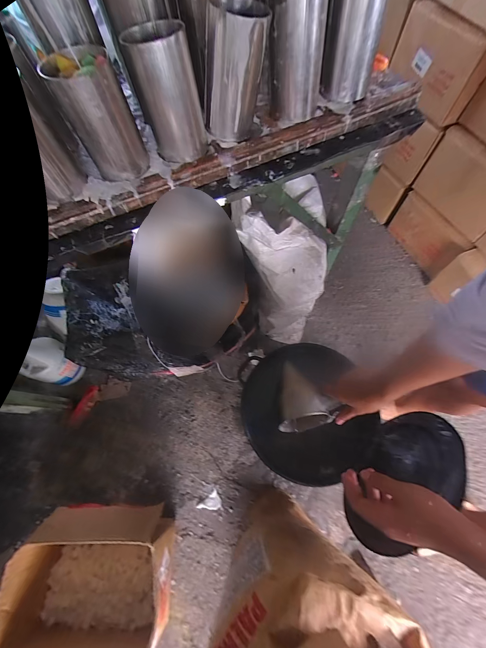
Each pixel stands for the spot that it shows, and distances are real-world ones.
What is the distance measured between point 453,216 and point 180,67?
1122mm

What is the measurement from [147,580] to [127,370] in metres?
0.607

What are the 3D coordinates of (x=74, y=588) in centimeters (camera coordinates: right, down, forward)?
(-48.5, 76.2, 73.4)

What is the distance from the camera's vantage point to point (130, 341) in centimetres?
73.6

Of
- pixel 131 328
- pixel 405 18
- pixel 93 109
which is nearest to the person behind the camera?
pixel 93 109

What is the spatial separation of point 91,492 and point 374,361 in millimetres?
1137

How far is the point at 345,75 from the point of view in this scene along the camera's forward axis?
1.219ft

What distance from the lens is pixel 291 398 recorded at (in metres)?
0.599

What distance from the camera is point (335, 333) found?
41.72 inches

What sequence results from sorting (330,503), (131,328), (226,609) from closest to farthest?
1. (226,609)
2. (131,328)
3. (330,503)

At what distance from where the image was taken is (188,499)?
0.864 m

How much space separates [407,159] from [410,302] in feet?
1.868

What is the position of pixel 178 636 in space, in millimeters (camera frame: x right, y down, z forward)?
(-184, 890, 725)

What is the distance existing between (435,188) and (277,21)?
992mm

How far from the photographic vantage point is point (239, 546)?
0.662 metres

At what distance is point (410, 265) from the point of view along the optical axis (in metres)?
1.171

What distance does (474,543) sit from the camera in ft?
0.916

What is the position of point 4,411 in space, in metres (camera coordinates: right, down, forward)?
(-0.703, 0.258, 0.752)

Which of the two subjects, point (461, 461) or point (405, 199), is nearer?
point (461, 461)

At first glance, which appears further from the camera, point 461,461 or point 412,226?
point 412,226

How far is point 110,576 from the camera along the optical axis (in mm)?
741

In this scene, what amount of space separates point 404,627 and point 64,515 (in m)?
0.849
